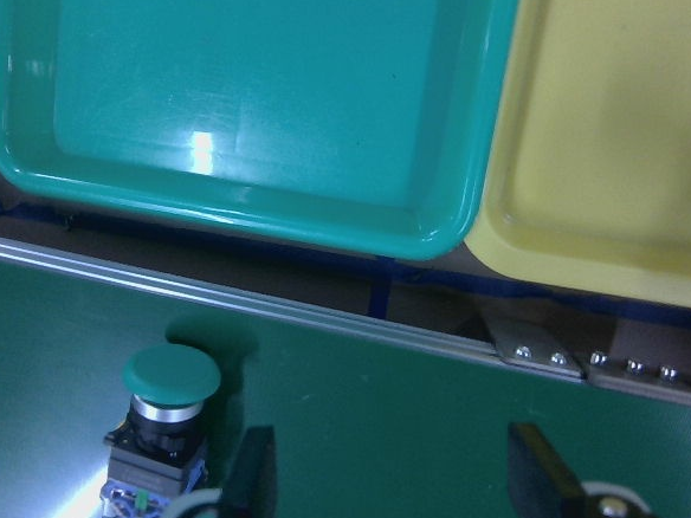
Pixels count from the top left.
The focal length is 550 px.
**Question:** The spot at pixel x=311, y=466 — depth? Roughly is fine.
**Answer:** about 244 mm

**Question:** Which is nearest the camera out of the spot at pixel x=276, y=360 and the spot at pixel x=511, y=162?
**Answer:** the spot at pixel x=276, y=360

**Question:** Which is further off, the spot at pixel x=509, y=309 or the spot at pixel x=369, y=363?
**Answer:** the spot at pixel x=509, y=309

